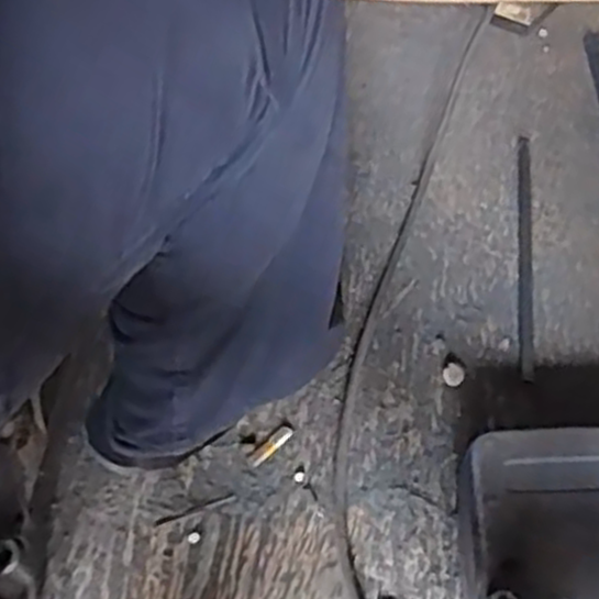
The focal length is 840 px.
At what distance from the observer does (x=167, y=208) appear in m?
0.418

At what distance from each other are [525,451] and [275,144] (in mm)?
297

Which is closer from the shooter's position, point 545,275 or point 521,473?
point 521,473

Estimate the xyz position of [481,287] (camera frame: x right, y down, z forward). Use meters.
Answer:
(0.170, -0.011, 0.769)

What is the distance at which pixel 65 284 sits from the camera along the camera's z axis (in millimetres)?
414

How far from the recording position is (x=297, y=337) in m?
0.607

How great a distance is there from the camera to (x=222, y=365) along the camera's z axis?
0.581m

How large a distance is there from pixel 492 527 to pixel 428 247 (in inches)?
12.75

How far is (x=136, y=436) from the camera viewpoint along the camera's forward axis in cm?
63.0

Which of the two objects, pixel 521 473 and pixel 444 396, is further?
pixel 444 396

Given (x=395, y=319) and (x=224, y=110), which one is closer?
(x=224, y=110)

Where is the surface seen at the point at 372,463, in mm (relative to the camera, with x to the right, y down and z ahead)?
(58, 131, 670)

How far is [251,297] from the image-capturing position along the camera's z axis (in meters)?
0.524

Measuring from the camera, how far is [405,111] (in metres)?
0.929

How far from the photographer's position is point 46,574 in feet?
2.114

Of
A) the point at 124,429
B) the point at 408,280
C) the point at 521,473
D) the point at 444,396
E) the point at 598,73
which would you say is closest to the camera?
the point at 521,473

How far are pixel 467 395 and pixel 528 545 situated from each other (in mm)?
177

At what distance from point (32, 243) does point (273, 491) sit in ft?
1.095

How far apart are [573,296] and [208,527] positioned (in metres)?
0.374

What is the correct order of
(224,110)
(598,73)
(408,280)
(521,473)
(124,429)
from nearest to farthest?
(224,110) → (521,473) → (124,429) → (408,280) → (598,73)

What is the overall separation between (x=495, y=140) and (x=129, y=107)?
1.921 feet

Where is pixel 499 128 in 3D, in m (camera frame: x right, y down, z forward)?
(0.217, -0.187, 0.892)

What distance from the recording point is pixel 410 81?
0.958 meters
